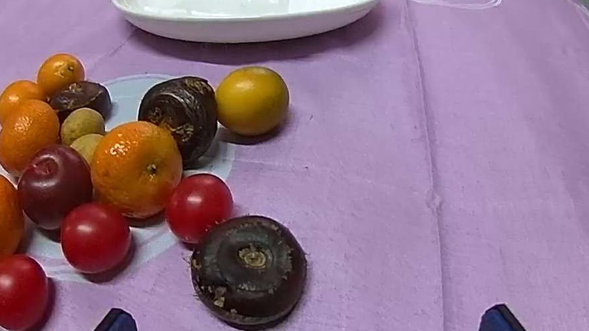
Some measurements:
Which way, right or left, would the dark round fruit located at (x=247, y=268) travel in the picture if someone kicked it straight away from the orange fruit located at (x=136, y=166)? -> right
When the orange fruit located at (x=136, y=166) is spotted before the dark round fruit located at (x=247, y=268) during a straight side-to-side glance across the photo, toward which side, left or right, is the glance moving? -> right
